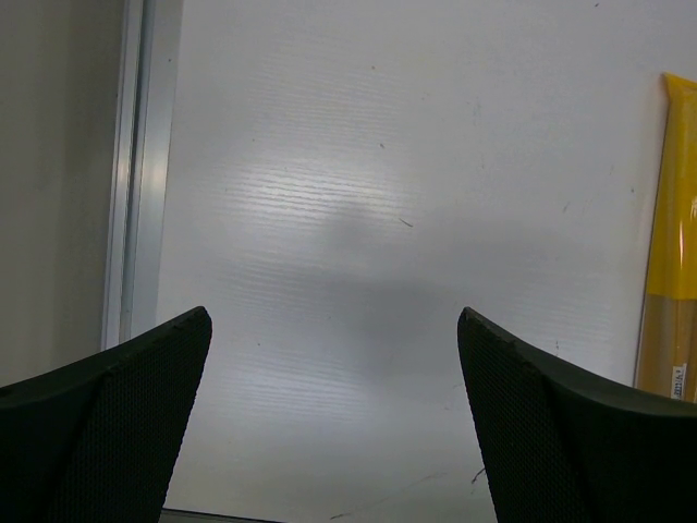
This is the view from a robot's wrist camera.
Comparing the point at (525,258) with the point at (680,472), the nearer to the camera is the point at (680,472).
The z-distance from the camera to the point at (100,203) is 30.7 centimetres.
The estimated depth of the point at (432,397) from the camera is 32.2 centimetres.
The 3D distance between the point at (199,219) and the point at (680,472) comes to 30.0 centimetres.
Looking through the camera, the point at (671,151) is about 29.2 centimetres away.
